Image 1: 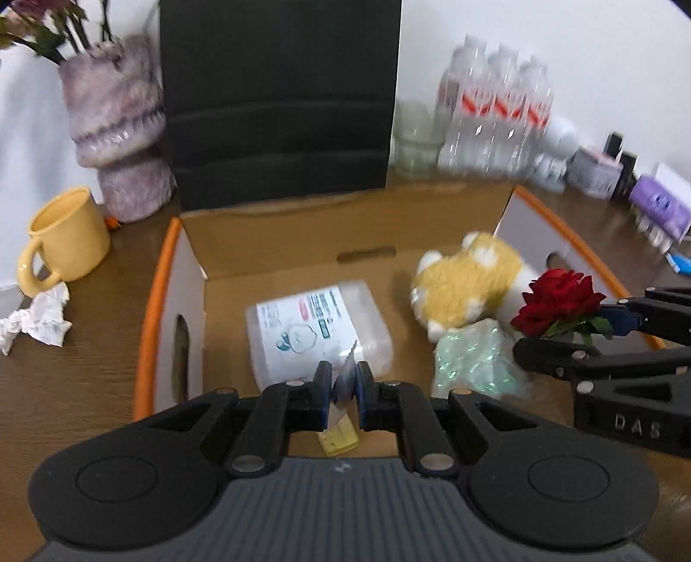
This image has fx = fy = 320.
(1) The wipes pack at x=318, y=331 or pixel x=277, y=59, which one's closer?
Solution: wipes pack at x=318, y=331
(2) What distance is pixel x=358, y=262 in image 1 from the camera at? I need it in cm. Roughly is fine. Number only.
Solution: 31
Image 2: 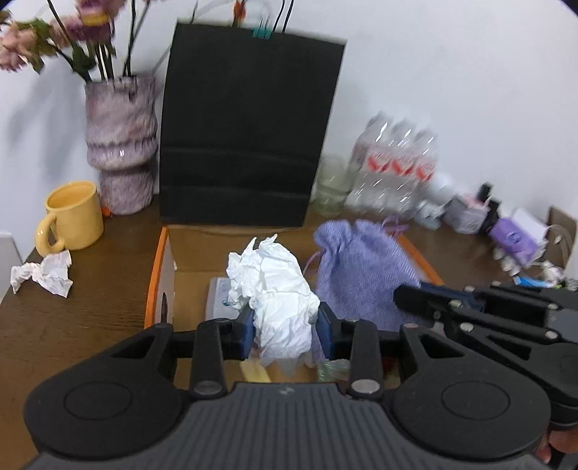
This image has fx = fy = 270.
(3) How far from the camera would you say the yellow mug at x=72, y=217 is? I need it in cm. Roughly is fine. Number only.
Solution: 30
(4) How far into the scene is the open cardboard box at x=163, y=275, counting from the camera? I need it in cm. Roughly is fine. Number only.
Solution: 26
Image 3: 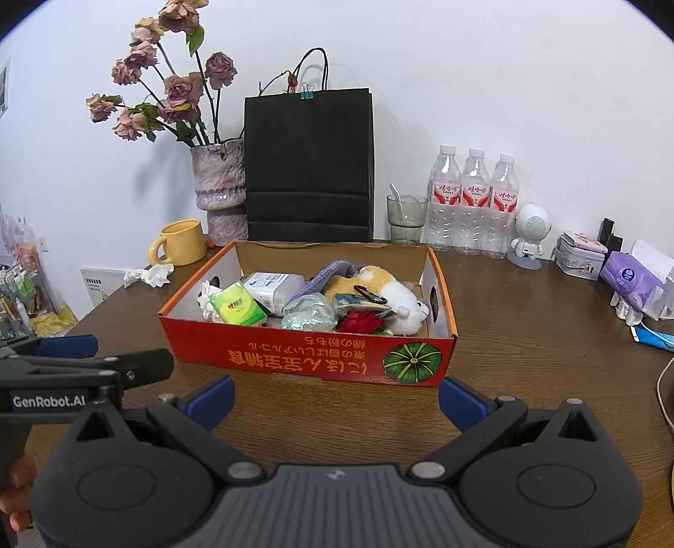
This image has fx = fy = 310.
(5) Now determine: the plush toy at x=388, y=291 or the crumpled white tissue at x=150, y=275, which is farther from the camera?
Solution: crumpled white tissue
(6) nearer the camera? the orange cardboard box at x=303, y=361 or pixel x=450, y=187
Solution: orange cardboard box at x=303, y=361
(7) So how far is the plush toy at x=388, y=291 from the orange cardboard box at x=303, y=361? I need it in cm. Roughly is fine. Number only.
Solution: 15
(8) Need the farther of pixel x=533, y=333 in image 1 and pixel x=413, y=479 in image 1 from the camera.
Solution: pixel x=533, y=333 in image 1
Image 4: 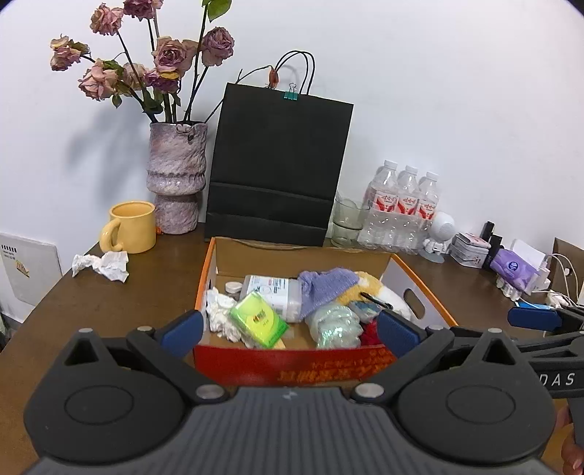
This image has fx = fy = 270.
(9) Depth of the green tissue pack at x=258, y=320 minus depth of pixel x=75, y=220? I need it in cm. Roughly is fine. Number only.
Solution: -33
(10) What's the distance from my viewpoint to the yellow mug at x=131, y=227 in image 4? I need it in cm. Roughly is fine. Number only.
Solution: 44
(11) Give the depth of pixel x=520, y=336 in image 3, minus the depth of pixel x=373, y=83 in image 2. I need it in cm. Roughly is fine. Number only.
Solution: -6
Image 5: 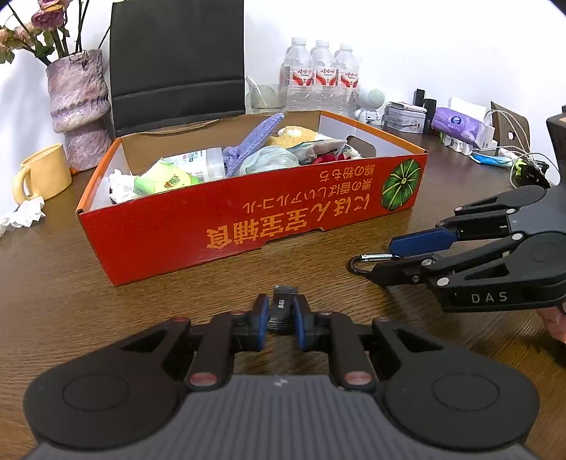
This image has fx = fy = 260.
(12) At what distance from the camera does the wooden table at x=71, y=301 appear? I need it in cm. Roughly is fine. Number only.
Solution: 17
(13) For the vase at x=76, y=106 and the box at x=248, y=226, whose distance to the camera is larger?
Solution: vase
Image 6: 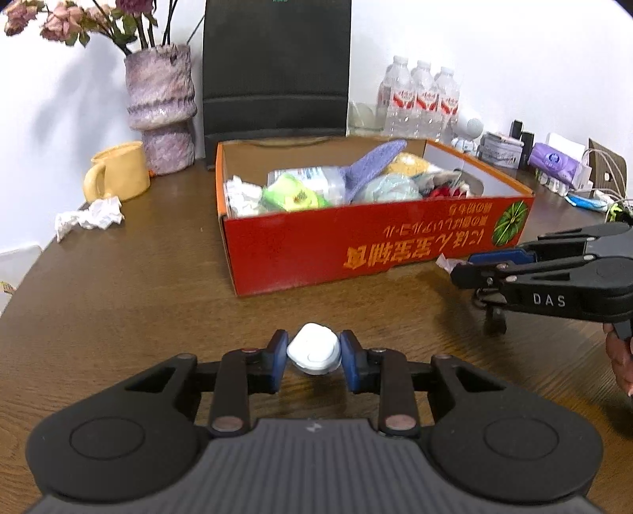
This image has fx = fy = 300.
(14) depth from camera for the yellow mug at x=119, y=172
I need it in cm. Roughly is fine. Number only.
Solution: 36
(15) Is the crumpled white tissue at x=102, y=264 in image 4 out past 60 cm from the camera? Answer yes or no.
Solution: no
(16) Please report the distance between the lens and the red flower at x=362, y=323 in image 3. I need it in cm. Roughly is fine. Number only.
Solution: 36
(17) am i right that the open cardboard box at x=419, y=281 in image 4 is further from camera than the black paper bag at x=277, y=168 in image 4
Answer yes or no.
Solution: no
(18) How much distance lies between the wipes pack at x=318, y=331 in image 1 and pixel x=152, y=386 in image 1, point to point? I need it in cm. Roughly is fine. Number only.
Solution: 10
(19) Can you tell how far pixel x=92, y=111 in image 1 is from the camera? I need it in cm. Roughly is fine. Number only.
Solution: 23
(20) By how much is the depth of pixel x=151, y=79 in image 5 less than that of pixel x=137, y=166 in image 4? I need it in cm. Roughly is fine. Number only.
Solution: 22
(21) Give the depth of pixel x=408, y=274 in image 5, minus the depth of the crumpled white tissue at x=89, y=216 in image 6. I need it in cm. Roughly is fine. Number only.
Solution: -15
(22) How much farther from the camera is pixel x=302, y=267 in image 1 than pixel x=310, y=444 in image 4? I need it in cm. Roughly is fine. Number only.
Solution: 26
